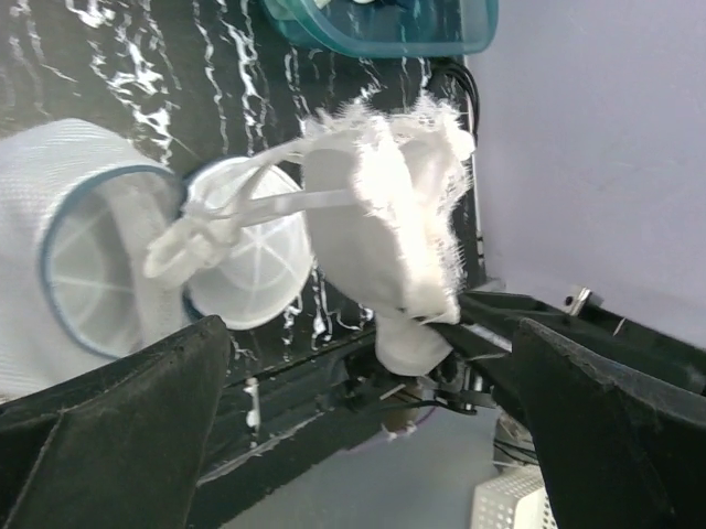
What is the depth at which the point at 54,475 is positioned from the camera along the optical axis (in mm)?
71

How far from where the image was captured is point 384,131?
0.18m

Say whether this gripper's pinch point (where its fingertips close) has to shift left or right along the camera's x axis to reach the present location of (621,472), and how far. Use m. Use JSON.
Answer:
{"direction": "right", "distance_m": 0.043}

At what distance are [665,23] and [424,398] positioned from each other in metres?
0.58

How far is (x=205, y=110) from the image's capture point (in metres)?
0.43

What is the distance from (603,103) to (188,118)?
548 millimetres

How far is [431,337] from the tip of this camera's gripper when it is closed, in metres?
0.09

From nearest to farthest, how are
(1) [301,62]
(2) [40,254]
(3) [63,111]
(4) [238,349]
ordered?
1. (2) [40,254]
2. (3) [63,111]
3. (4) [238,349]
4. (1) [301,62]

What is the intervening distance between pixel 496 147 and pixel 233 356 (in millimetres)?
544

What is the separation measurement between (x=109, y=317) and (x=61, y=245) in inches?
2.48

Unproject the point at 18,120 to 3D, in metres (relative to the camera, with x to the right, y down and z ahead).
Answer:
(-0.227, -0.098, 0.333)

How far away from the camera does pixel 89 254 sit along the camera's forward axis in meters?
0.37

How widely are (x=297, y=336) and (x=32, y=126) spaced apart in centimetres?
29.3

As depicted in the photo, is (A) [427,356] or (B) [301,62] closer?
(A) [427,356]

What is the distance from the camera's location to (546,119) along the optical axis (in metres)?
0.70

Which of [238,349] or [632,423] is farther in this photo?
[238,349]

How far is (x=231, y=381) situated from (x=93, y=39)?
0.30 metres

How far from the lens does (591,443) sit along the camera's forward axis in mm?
93

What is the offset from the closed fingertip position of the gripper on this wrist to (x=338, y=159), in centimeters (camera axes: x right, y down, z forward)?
(-1.1, -6.0, 3.7)

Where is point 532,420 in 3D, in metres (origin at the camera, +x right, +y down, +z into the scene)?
(0.050, 0.043, 0.129)

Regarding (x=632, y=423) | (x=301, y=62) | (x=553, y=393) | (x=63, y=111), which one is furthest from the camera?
(x=301, y=62)

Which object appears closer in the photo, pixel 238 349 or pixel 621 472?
pixel 621 472

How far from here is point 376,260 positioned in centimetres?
19.3

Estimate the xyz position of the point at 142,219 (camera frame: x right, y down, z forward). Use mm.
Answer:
(-152, -32, 353)

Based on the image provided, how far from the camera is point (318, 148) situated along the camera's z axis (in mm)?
195

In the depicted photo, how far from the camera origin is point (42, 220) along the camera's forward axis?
0.22m

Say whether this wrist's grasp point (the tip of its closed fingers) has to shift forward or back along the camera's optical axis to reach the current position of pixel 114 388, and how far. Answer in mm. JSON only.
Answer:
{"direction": "back", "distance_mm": 60}
